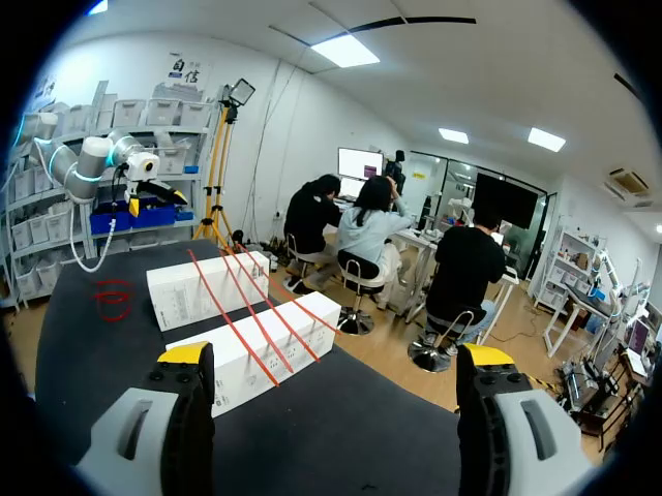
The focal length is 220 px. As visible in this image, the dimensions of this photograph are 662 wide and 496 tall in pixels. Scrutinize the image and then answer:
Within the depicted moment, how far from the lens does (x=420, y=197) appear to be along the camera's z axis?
18.102 ft

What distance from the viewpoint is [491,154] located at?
371.0cm

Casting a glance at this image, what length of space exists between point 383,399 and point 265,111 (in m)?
2.945

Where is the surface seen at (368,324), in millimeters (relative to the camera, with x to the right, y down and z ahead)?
(266, 594, 1708)

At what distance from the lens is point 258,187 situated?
2.586 metres

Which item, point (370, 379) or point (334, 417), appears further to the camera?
point (370, 379)

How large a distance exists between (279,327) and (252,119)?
2693 mm

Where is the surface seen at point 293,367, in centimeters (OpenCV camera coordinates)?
(-7.0, 18.6, 31.5)

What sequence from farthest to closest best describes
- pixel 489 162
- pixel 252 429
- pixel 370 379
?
pixel 489 162
pixel 370 379
pixel 252 429

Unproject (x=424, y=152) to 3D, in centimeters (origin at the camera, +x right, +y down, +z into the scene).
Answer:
(242.4, -275.2, 519.0)

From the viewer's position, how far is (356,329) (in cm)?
164.3

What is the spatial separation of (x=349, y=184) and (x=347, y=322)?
5.532ft

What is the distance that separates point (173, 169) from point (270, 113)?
154.4 centimetres

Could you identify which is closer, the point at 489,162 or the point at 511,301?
the point at 511,301

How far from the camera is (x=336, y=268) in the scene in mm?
2060

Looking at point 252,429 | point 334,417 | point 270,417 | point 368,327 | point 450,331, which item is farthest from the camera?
point 368,327

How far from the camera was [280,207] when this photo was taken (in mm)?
2993

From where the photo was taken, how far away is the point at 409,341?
161.7 cm

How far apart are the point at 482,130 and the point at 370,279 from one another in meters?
3.597

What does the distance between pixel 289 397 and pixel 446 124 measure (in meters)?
4.544

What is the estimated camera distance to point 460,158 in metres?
4.620

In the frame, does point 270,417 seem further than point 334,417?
No

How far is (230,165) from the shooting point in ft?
7.154
